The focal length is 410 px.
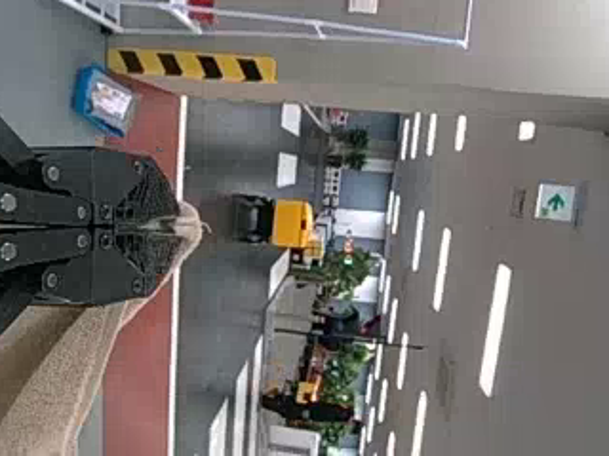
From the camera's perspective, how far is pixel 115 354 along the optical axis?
2288mm

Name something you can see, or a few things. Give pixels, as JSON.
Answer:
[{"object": "towel", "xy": [46, 380]}]

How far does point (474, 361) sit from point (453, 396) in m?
0.850

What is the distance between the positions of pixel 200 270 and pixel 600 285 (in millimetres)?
2872

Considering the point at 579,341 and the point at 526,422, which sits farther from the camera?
the point at 526,422

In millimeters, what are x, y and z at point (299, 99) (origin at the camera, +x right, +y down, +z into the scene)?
(-27, -741, 2375)

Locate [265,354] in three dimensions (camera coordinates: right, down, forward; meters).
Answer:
(-0.628, 2.047, 6.683)

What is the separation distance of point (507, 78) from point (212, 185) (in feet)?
8.326

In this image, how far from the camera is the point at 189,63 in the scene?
1.878 metres

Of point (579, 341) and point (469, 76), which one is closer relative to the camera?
point (469, 76)

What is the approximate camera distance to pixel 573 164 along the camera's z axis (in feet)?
9.044

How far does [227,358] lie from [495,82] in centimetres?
392.3

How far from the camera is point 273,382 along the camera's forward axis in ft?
25.125

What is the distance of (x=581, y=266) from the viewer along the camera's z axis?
8.340 feet

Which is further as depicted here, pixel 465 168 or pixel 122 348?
pixel 465 168

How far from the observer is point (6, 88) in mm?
1418

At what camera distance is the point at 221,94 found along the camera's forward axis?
2443mm

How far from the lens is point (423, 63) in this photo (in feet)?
5.667
